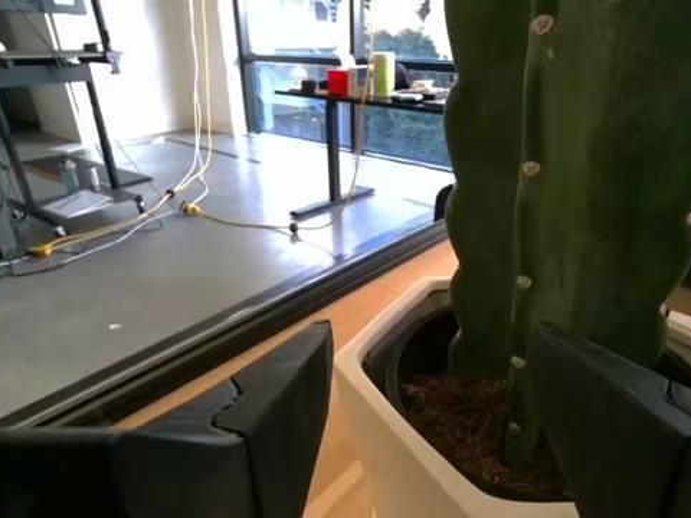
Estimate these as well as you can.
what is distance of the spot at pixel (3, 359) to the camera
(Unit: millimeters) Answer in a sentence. The camera sees the spot at pixel (3, 359) at a depth of 1859 mm.
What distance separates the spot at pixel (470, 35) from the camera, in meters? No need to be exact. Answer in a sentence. In this image, the depth of the spot at pixel (470, 35) is roughly 0.13 m.
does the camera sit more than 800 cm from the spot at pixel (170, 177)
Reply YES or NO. NO
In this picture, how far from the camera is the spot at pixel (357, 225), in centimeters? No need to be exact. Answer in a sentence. From the lens, the spot at pixel (357, 225) is about 299 cm away.
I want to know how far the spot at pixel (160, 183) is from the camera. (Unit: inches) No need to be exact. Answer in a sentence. The depth of the spot at pixel (160, 183) is 150 in.
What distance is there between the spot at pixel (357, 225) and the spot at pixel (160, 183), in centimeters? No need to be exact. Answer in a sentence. The Euclidean distance from the spot at pixel (357, 225) to the spot at pixel (160, 183) measures 179 cm.
